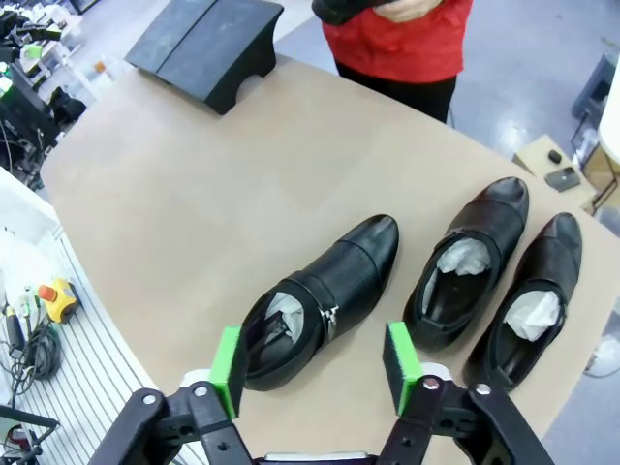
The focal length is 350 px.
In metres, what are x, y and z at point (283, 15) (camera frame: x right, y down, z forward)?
(-0.198, -1.710, 2.314)

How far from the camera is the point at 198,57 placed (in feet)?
2.078

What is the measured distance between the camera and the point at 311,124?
1.913ft

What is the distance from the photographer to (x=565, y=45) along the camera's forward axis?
1.703 m

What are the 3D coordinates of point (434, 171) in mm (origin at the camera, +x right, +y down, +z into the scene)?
(185, -100, 493)

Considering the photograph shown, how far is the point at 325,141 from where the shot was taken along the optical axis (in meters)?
0.560

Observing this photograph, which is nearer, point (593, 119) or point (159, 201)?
point (159, 201)

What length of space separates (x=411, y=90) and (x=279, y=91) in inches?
11.50

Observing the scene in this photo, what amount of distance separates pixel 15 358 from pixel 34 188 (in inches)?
96.91

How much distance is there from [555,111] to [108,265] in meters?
2.098

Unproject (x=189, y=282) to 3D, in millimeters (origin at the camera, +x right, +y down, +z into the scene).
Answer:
(-181, 65, 510)

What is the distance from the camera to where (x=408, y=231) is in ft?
1.528

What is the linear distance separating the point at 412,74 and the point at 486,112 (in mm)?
1234

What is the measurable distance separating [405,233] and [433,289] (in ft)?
0.393

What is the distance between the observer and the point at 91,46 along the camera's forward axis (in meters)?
3.088

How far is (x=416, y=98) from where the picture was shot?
2.383 ft

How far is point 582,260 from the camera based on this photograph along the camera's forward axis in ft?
1.269

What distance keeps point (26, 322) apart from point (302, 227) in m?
0.750

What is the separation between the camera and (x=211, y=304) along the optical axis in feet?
1.598

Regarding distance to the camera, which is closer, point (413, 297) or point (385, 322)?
point (413, 297)

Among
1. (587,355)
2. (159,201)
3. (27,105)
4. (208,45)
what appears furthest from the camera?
(27,105)

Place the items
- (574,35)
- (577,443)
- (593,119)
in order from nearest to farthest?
(577,443) → (593,119) → (574,35)

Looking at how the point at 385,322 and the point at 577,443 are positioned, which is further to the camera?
the point at 577,443
